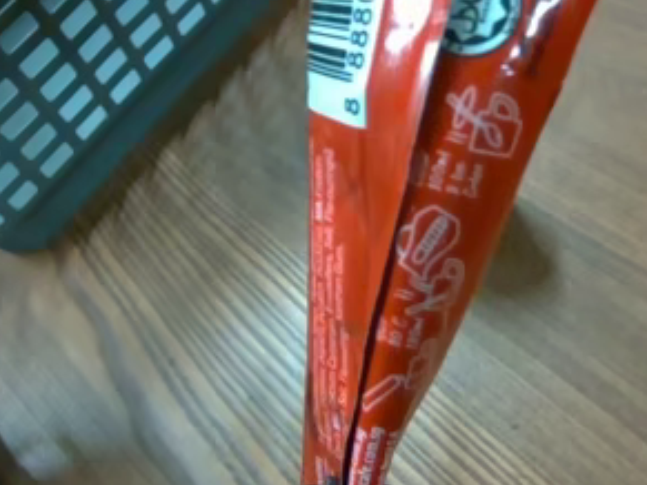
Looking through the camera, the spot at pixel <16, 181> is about 490 mm away.
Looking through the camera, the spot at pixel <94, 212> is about 548 mm away.
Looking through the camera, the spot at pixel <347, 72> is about 75 mm away.
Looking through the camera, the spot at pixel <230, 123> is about 553 mm away.
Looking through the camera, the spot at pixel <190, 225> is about 512 mm away.
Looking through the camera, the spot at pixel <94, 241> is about 533 mm away.
